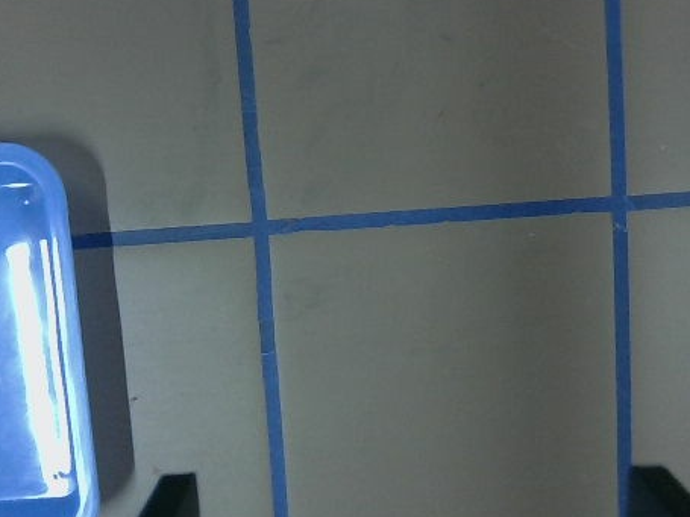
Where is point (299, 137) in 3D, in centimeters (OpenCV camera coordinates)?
(-3.0, -8.0, 46.0)

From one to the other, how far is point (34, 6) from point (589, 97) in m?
0.36

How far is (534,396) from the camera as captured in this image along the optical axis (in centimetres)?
48.2

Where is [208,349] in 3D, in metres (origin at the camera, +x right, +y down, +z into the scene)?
(-0.092, 0.061, 0.481)

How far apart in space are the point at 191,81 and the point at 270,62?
0.173 feet

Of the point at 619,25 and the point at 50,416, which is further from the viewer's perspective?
the point at 50,416

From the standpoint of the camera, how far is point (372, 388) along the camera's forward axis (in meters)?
0.48

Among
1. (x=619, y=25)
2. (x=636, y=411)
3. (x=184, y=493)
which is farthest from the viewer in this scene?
(x=636, y=411)

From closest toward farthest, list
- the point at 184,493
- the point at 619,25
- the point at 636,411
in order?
the point at 184,493
the point at 619,25
the point at 636,411

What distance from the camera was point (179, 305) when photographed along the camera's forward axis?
18.79 inches

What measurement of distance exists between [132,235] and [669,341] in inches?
14.46

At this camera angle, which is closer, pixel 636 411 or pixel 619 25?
pixel 619 25

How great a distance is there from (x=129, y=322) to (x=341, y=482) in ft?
0.60

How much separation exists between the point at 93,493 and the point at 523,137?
14.30 inches

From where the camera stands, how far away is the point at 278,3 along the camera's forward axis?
0.45m

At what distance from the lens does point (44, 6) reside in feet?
1.48

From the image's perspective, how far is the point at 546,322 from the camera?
0.47 meters

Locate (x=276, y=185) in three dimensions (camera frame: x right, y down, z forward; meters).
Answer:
(-0.045, -0.048, 0.465)

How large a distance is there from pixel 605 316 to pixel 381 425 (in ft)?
0.55

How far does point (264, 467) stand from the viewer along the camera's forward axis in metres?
0.49

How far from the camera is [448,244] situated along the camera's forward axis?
46.9 centimetres

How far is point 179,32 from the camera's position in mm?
452

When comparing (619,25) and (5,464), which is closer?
(619,25)
